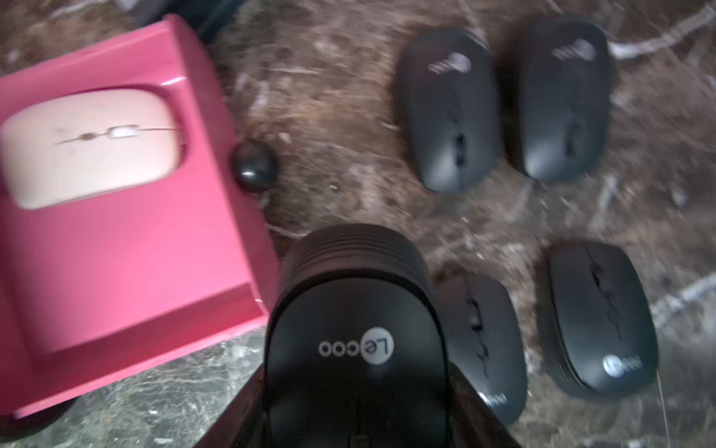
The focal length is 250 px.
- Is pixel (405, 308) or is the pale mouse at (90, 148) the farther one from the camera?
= pale mouse at (90, 148)
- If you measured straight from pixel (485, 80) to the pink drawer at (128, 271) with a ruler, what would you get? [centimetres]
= 26.6
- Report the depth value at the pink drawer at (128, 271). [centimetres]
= 17.9
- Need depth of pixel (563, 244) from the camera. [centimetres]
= 17.7
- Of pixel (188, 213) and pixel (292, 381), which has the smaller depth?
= pixel (292, 381)
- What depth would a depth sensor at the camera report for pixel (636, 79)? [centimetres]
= 17.4
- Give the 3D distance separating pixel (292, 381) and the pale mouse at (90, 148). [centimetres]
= 18.7
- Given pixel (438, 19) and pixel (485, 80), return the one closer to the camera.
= pixel (485, 80)
